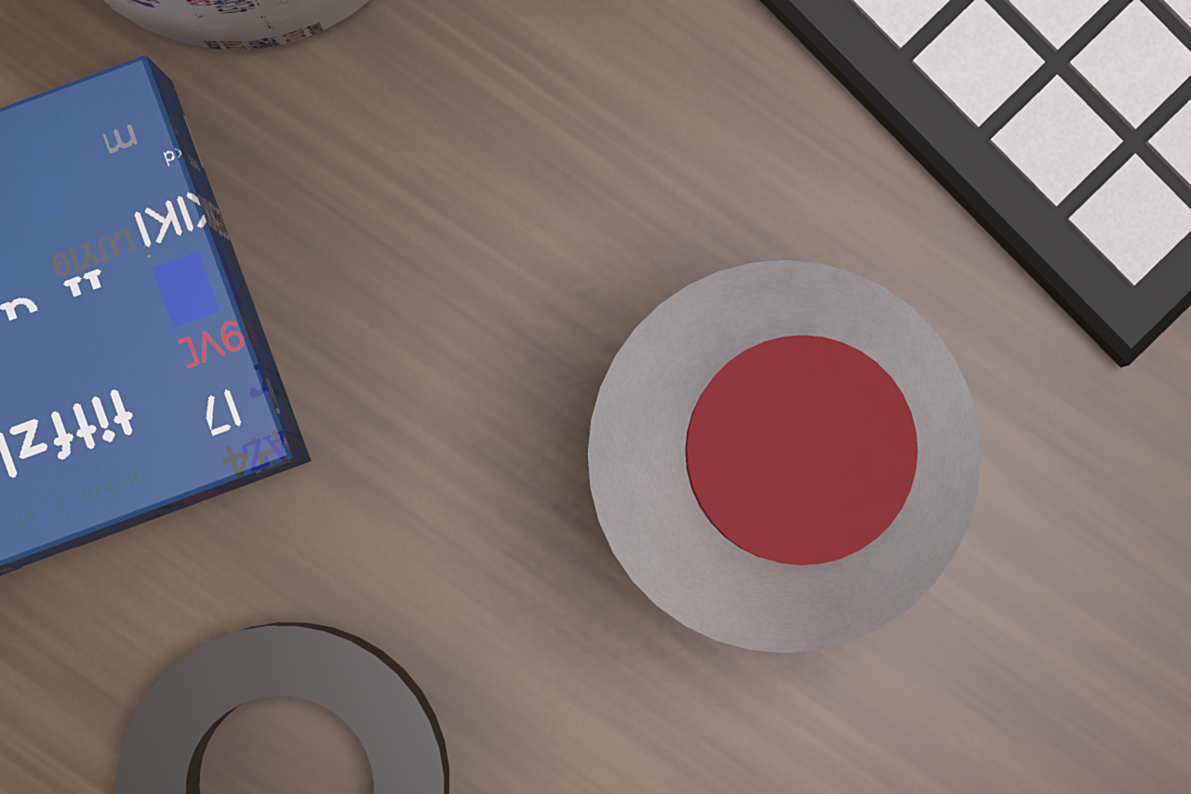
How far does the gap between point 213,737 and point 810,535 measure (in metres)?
0.18

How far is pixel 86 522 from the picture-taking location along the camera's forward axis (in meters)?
0.55

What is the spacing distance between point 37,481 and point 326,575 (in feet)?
0.19

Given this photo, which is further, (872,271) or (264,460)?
(872,271)

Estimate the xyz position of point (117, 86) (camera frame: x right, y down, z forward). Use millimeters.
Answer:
(-79, -52, 552)

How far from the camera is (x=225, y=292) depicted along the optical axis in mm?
551

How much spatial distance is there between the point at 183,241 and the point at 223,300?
0.039 ft

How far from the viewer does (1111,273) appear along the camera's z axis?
0.57 metres

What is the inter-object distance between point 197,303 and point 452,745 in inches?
3.64

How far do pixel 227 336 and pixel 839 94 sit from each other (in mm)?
118

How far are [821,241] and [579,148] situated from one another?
46mm

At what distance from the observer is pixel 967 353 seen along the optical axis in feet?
1.92

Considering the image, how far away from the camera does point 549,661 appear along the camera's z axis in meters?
0.58

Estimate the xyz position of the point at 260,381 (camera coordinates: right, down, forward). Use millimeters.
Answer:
(-55, -3, 550)

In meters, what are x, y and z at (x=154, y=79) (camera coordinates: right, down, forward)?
(-0.073, -0.053, 0.554)

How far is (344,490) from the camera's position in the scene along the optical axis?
58.5 cm

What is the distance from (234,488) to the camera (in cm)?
58.0

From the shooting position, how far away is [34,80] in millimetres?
587

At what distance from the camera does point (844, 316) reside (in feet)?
1.52
